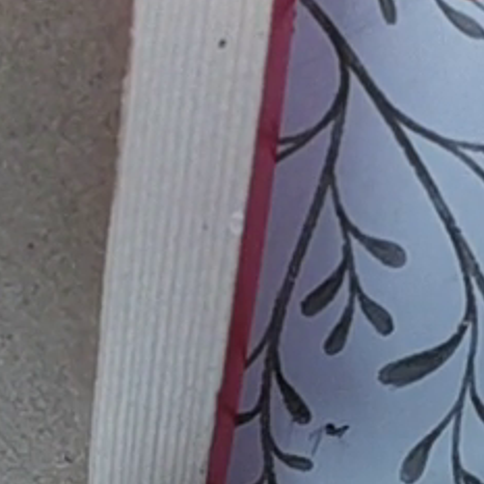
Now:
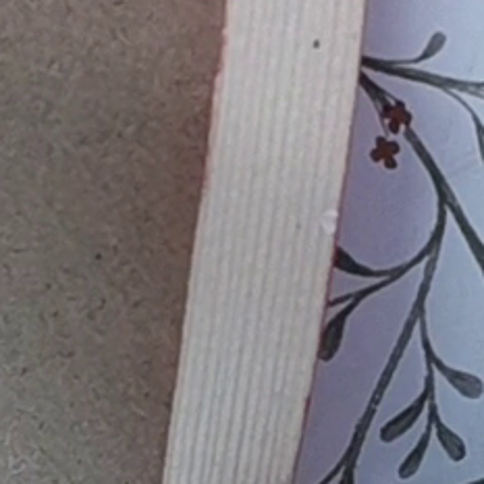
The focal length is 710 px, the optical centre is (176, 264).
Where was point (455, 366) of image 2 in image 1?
[373, 234]
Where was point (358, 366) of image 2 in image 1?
[271, 236]
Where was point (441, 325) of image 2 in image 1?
[354, 190]
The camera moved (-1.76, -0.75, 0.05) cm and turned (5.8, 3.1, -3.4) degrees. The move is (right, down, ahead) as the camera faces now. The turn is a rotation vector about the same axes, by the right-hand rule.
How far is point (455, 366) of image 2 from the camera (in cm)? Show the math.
In image 1: (373, 234)
Lens distortion: too large to triangulate
Depth by eye ≈ 9.3 cm
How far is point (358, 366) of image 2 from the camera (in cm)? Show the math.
In image 1: (271, 236)
Lens distortion: too large to triangulate
Depth by eye ≈ 9.6 cm
